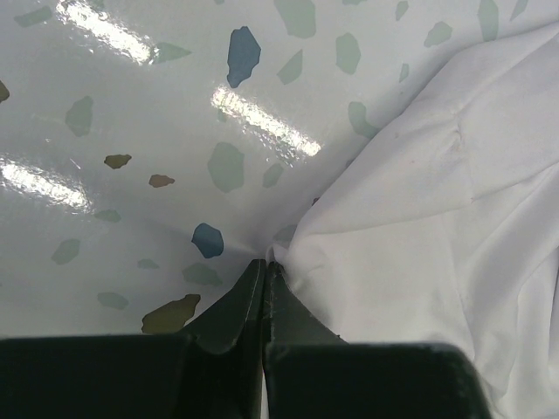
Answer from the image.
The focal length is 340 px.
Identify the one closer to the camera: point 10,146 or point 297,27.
Point 10,146

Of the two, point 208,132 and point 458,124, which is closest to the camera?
Point 208,132

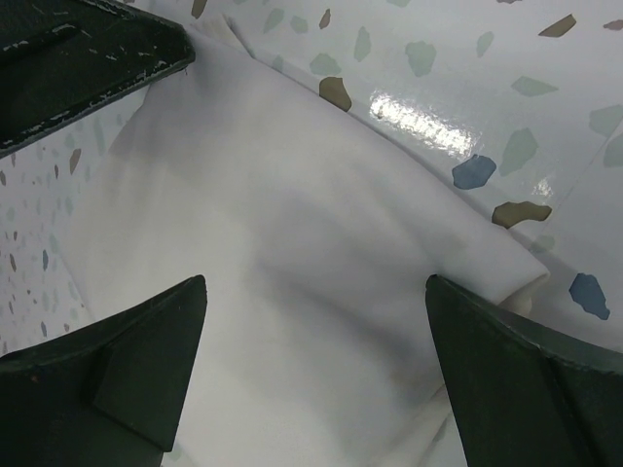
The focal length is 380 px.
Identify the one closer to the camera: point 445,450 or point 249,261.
Point 445,450

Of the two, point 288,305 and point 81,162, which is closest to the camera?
Point 288,305

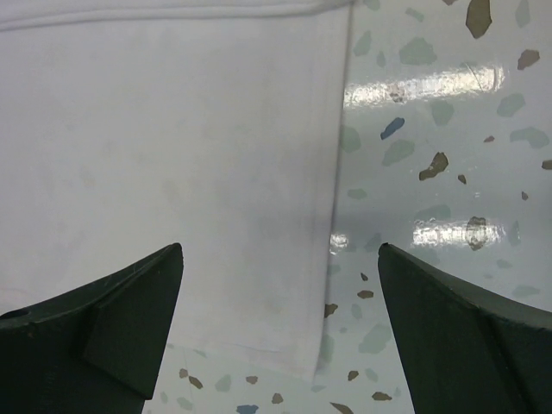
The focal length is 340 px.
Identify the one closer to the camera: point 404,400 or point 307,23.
Point 307,23

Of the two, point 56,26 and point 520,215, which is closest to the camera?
Point 520,215

